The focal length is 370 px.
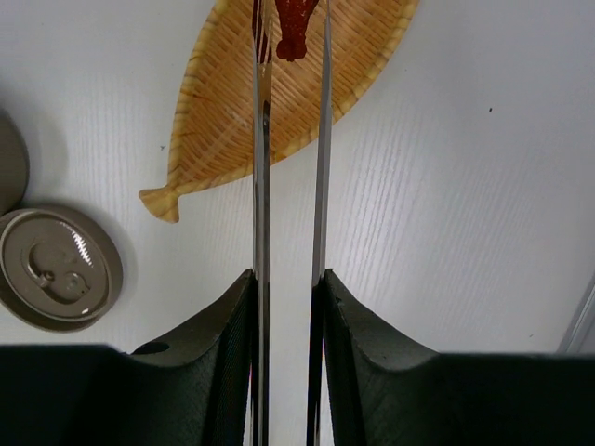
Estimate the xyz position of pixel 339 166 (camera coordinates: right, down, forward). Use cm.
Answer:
(3.2, -4.5, 27.9)

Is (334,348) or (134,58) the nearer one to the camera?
(334,348)

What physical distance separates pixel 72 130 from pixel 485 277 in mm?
353

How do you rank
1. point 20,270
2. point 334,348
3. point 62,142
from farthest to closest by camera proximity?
point 20,270, point 62,142, point 334,348

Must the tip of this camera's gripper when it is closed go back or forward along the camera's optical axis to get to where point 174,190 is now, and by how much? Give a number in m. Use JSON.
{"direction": "forward", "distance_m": 0.094}

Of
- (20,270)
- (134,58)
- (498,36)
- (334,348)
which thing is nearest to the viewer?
(334,348)

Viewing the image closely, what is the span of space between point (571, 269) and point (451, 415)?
1.083 ft

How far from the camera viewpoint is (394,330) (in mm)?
87

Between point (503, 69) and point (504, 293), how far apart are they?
0.571 ft

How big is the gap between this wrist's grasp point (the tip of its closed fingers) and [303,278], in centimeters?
16.3

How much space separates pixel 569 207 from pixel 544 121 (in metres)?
0.070

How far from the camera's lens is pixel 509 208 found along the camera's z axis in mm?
278

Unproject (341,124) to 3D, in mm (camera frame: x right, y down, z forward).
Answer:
(33, -75, 269)

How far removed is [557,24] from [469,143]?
90mm

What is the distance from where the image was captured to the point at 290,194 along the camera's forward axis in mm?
289

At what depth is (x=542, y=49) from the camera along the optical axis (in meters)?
0.244

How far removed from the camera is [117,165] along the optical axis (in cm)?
29.3

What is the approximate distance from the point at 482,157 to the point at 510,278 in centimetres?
10.4

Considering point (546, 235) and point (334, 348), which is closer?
point (334, 348)

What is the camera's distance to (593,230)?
0.278 meters

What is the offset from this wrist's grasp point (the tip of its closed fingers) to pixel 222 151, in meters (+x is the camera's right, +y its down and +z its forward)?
(-0.050, -0.073, 0.112)

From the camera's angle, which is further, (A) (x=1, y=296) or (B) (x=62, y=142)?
(A) (x=1, y=296)

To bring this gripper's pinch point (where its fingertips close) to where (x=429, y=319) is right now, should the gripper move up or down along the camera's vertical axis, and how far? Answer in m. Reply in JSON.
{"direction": "down", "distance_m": 0.060}

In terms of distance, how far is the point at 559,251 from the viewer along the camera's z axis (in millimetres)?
285

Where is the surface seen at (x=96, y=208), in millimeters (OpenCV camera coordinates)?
(-170, -15, 306)

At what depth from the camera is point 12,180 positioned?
0.922 feet

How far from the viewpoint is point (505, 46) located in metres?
0.245
